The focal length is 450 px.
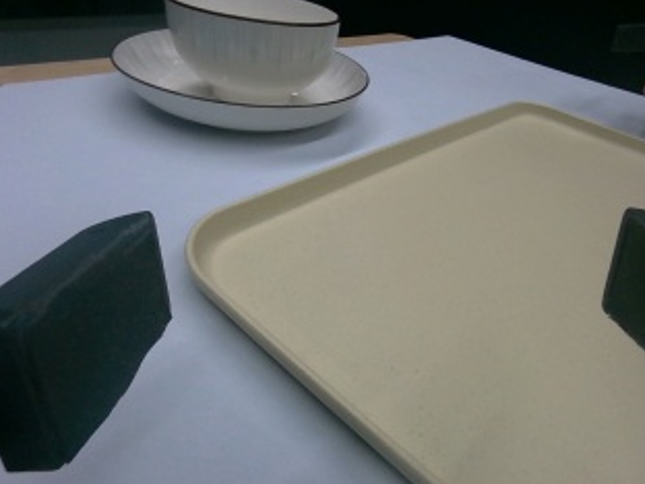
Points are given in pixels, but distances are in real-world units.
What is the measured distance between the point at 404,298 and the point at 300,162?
12.9 centimetres

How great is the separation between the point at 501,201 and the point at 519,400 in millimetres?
147

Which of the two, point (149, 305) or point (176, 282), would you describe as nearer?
point (149, 305)

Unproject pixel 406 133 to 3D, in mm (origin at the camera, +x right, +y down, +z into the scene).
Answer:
(65, -84, 341)

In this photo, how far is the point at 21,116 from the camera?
283mm

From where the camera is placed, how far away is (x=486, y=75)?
52.6 cm

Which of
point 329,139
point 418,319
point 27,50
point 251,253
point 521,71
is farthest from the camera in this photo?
point 27,50

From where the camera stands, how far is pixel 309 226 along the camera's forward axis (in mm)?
220

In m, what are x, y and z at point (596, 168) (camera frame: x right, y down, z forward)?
(0.212, -0.057, 0.330)

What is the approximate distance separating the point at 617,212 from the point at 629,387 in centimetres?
15.6

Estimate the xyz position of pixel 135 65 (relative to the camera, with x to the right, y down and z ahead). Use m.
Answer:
(-0.130, -0.124, 0.322)

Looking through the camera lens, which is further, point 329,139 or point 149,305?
point 329,139

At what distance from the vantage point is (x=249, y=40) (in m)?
0.27

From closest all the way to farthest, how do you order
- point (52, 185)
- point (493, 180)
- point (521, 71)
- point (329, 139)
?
point (52, 185)
point (493, 180)
point (329, 139)
point (521, 71)

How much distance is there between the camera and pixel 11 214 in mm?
202

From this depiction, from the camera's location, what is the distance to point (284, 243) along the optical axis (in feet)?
0.68

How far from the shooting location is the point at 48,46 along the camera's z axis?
1.48 m

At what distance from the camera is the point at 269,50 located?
270 mm

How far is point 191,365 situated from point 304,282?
0.06m

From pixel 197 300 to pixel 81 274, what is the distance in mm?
110

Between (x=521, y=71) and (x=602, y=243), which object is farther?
(x=521, y=71)

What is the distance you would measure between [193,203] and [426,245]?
11.7 cm

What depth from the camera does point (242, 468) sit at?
12.5 centimetres
